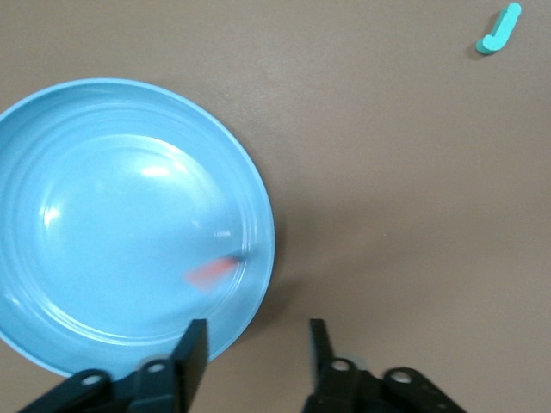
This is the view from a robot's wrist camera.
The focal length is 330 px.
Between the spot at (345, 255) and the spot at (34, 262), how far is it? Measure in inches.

8.4

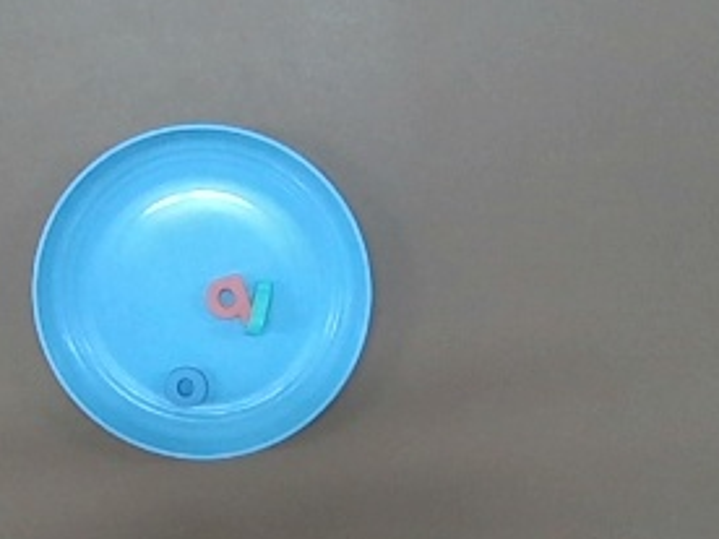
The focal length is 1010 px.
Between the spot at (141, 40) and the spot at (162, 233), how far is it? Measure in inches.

4.5

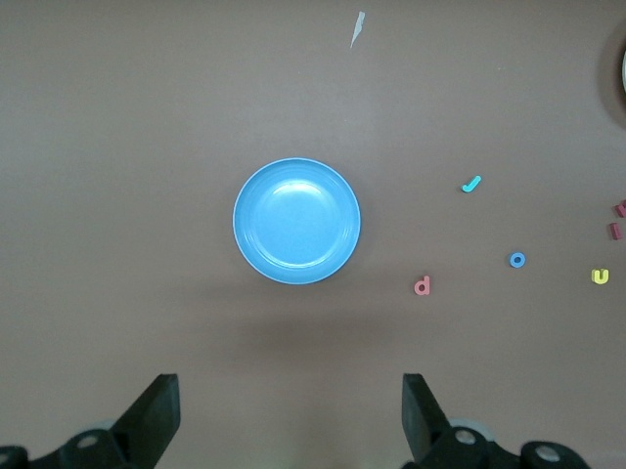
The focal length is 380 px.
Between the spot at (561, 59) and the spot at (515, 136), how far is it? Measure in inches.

5.2

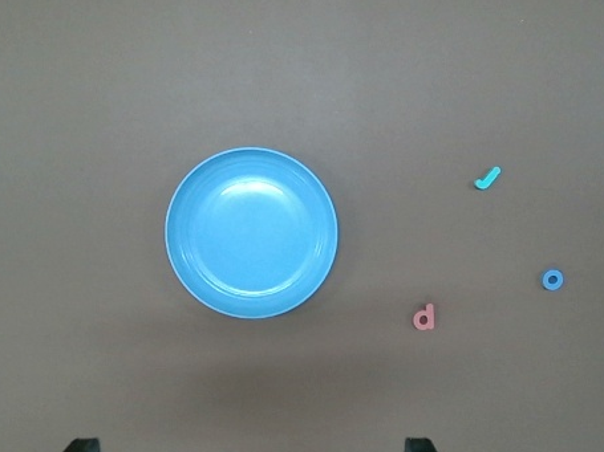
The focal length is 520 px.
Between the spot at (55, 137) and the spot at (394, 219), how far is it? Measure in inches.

16.1

